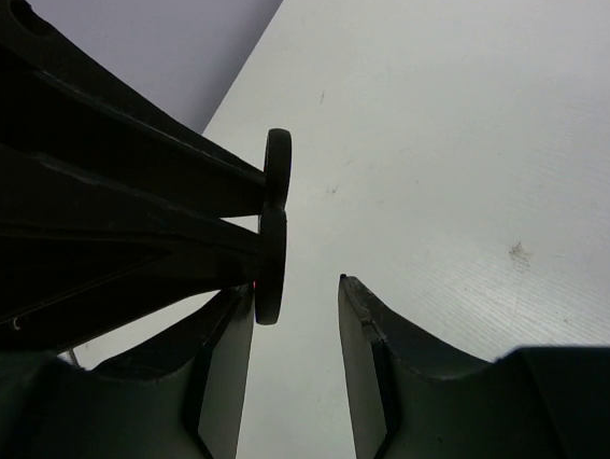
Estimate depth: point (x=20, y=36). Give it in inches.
3.3
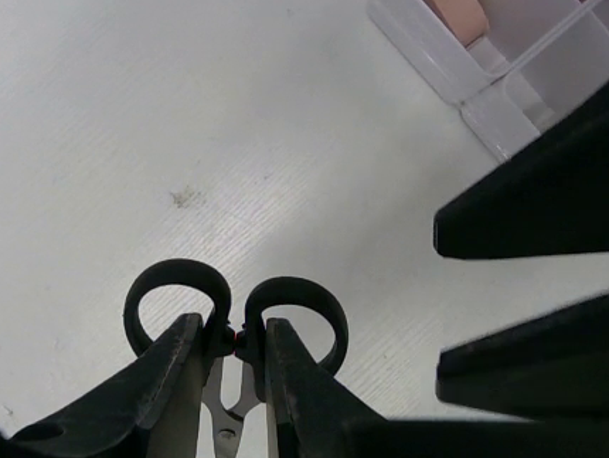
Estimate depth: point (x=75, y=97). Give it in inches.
14.4
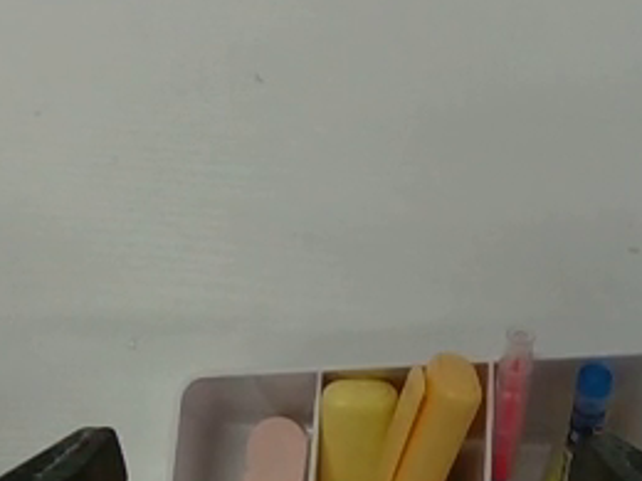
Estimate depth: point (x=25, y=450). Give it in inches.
15.1
